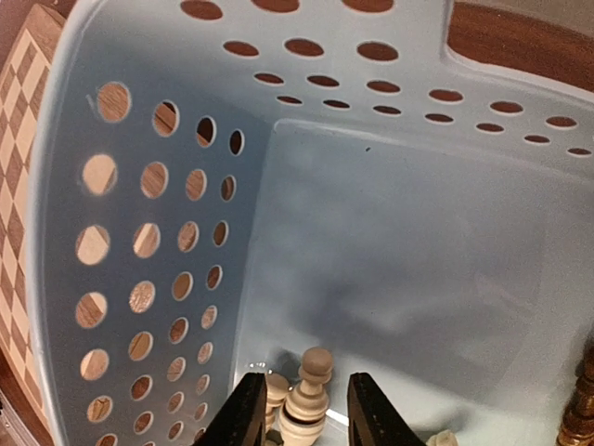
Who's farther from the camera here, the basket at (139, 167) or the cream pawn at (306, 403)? the cream pawn
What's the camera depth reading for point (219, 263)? 101mm
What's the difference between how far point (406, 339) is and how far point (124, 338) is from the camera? 32mm
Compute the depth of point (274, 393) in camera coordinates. 105mm
